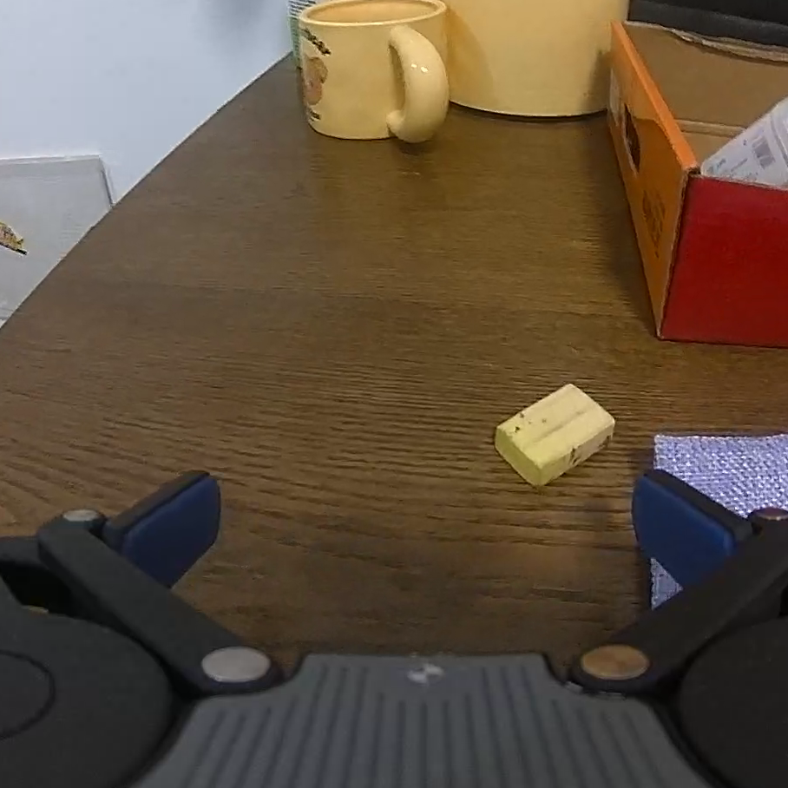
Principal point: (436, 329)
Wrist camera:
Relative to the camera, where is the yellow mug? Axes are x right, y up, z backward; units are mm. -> [-32, 146, -353]
